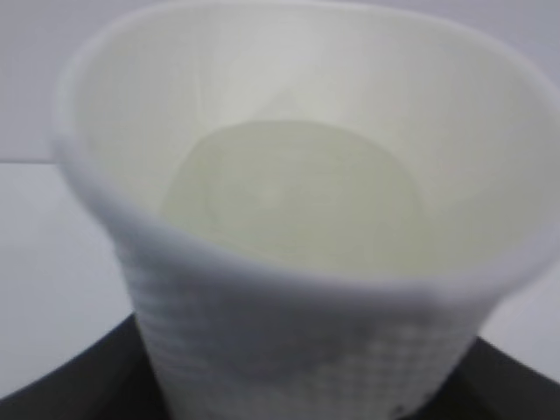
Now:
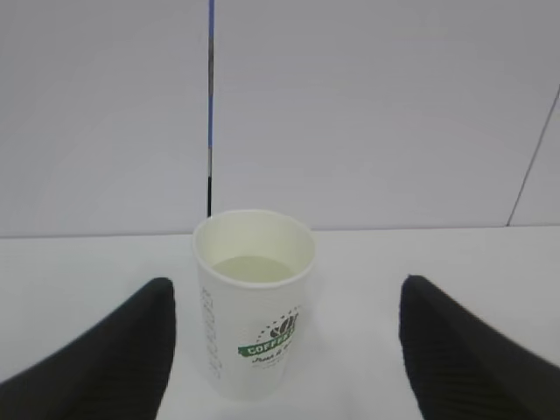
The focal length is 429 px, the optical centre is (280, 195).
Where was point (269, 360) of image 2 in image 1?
out of view
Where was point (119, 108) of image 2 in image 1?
out of view
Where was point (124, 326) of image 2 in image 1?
on the gripper
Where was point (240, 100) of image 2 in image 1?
out of view
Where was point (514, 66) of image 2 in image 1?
out of view
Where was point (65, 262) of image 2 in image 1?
out of view
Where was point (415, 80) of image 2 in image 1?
out of view
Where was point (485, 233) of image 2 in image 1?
out of view
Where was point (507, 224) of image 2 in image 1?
out of view
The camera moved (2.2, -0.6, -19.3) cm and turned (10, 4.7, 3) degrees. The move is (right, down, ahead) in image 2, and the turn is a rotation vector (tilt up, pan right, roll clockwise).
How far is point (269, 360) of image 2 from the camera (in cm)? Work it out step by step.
In image 1: out of view, so can't triangulate
Depth by eye ≈ 29.3 cm
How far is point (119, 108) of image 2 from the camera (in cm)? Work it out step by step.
In image 1: out of view, so can't triangulate
Depth by eye ≈ 43.1 cm
